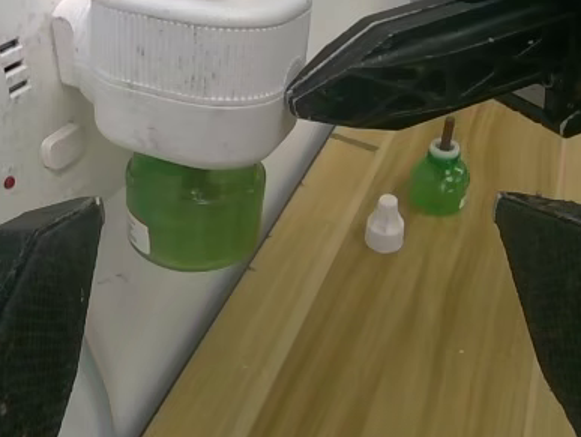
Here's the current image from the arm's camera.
[INFO] nearer the camera, pixel column 451, row 63 or pixel column 446, row 340: pixel column 451, row 63
[INFO] pixel column 467, row 431 camera range: 33.2 centimetres
[INFO] pixel column 203, row 242 camera range: 18.0 centimetres
[INFO] pixel column 458, row 322 z-depth: 38.9 centimetres
[INFO] excess range of pixel column 340, row 353 relative to pixel column 449, row 66: 22.6 centimetres
